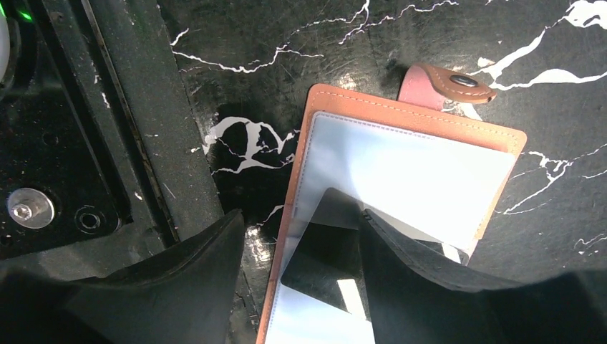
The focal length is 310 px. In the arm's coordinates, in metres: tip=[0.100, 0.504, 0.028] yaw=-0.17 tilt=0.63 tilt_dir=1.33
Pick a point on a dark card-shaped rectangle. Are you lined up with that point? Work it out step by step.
Dark card-shaped rectangle: pixel (326, 247)
Where the gripper would land if lowered vertically: (299, 209)
Error right in the image ≈ 0.012 m
Error up in the image ≈ -0.019 m
Image right, in the arm's axes = (cos(yaw), sin(yaw)) = (cos(-0.17), sin(-0.17)) = (0.986, -0.169)
Image up, in the arm's axes = (-sin(yaw), cos(yaw)) = (0.169, 0.986)
Move = error right × image right + error up × image up = 0.012 × (0.986, -0.169) + (-0.019) × (0.169, 0.986) = (0.009, -0.021) m
Goal = tip + move = (0.100, 0.504) + (0.009, -0.021) = (0.109, 0.483) m
Length of the move = √(0.009² + (-0.021)²) = 0.023 m
Lined up (within 0.02 m)? 0.023 ≥ 0.02, so no
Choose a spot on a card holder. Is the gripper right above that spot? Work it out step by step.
Card holder: pixel (411, 118)
Where the gripper would land if lowered vertically: (299, 209)
Error right in the image ≈ 0.052 m
Error up in the image ≈ 0.045 m
Image right, in the arm's axes = (cos(yaw), sin(yaw)) = (cos(-0.17), sin(-0.17)) = (0.986, -0.169)
Image up, in the arm's axes = (-sin(yaw), cos(yaw)) = (0.169, 0.986)
Move = error right × image right + error up × image up = 0.052 × (0.986, -0.169) + 0.045 × (0.169, 0.986) = (0.059, 0.036) m
Goal = tip + move = (0.100, 0.504) + (0.059, 0.036) = (0.159, 0.540) m
Length of the move = √(0.059² + 0.036²) = 0.069 m
Lined up (within 0.02 m)? 0.069 ≥ 0.02, so no
